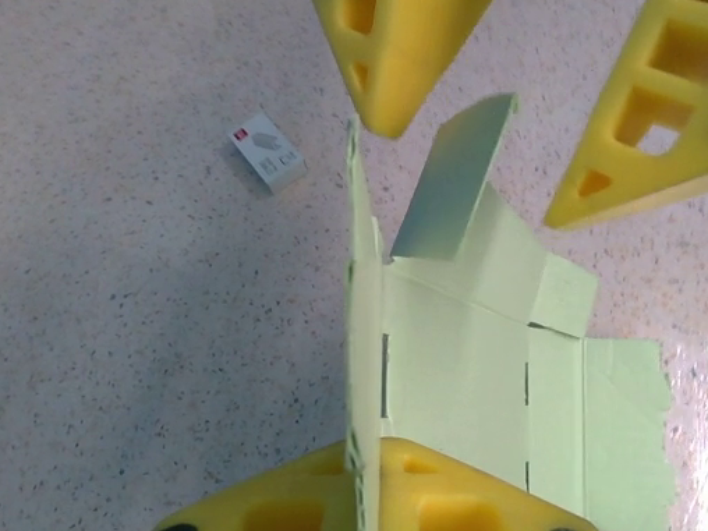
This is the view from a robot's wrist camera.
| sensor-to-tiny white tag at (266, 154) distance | 36.9 cm |
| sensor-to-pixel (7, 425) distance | 32.6 cm |
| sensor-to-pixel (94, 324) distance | 34.8 cm |
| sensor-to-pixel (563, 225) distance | 10.7 cm |
